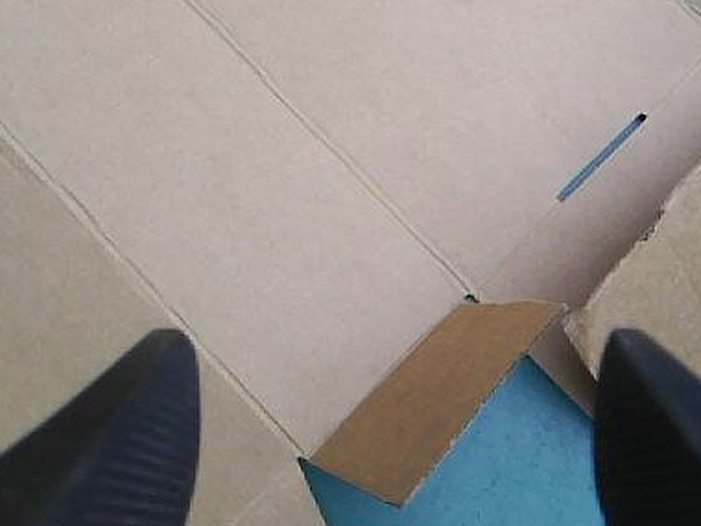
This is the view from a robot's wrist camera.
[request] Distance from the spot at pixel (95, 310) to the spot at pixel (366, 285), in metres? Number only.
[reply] 0.113
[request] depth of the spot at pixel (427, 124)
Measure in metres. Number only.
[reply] 0.415
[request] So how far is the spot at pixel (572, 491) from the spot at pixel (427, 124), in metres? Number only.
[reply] 0.169
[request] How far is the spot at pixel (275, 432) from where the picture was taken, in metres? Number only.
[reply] 0.384
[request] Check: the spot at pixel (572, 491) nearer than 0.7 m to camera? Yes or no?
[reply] yes
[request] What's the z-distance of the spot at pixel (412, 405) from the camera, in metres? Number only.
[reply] 0.348
